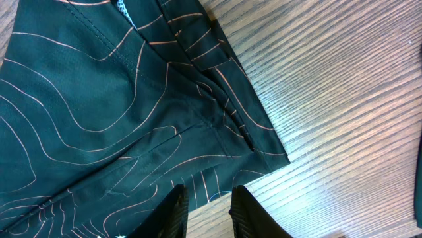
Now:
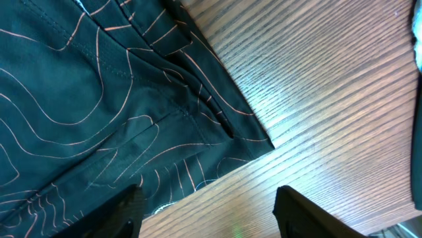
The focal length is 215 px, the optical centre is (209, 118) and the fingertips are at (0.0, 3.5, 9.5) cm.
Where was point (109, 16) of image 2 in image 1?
[156, 31]
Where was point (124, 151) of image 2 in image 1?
[144, 159]
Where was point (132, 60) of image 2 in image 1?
[170, 73]
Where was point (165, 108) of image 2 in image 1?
[191, 120]
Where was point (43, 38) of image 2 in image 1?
[87, 48]
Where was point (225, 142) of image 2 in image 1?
[245, 155]
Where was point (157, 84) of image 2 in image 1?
[186, 97]
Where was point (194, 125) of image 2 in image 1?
[217, 137]
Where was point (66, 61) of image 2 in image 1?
[104, 70]
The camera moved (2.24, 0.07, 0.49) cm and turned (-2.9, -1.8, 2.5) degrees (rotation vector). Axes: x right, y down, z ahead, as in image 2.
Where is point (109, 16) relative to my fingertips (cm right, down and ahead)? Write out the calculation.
In image 1: (156, 31)
Lens distortion: small
With the camera's turn undone = (156, 31) rotated by (2.9, 1.8, -2.5) degrees = (158, 21)
Parallax in x = 158 − 109 = 49 px
Pixels from centre = 158 − 209 = -51 px
Depth = (focal length × move right − pixels from centre × move ahead) / parallax = (215 × 2.24 − (-51) × 0.49) / 49 = (481.6 − (-24.99)) / 49 = 506.59 / 49 = 10.3 cm
Right of the camera = (x − centre x) × depth / focal length = (109 − 209) × 10.3 / 215 = -4.8 cm
Down from the camera = (y − centre y) × depth / focal length = (16 − 118) × 10.3 / 215 = -4.9 cm
Offset = (right, down, depth) − fingertips = (-4.8, -4.9, 10.3) − (0.0, 3.5, 9.5) = (-4.8, -8.4, 0.8) cm
Between the fingers? no
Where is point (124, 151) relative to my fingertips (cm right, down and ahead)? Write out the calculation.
In image 1: (144, 159)
Lens distortion: small
With the camera's turn undone = (144, 159) rotated by (2.9, 1.8, -2.5) degrees = (153, 150)
Parallax in x = 153 − 124 = 29 px
Pixels from centre = 153 − 209 = -56 px
Depth = (focal length × move right − pixels from centre × move ahead) / parallax = (215 × 2.24 − (-56) × 0.49) / 29 = (481.6 − (-27.44)) / 29 = 509.04 / 29 = 17.6 cm
Right of the camera = (x − centre x) × depth / focal length = (124 − 209) × 17.6 / 215 = -7.0 cm
Down from the camera = (y − centre y) × depth / focal length = (151 − 118) × 17.6 / 215 = 2.7 cm
Offset = (right, down, depth) − fingertips = (-7.0, 2.7, 17.6) − (0.0, 3.5, 9.5) = (-7.0, -0.8, 8.1) cm
Between the fingers? no
